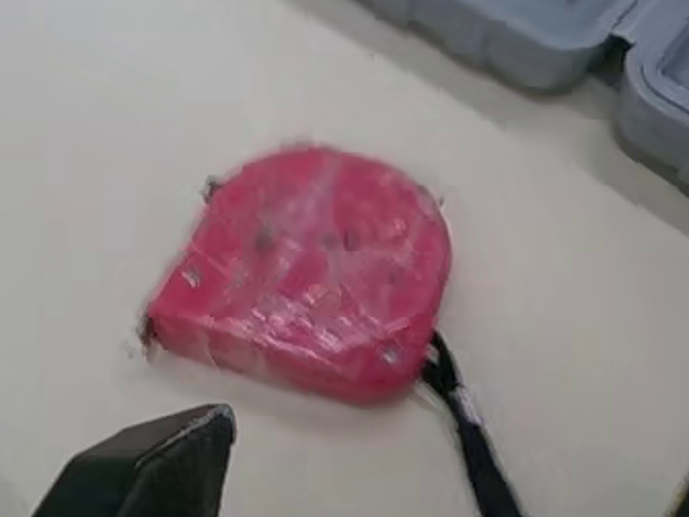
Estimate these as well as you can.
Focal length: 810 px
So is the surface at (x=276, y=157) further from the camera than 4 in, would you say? Yep
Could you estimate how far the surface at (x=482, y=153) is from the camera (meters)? 0.221 m
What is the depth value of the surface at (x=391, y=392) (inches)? 6.9 in
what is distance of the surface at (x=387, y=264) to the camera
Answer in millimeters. 182 mm
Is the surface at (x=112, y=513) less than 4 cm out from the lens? Nope
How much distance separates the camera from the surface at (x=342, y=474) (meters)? 0.173 m
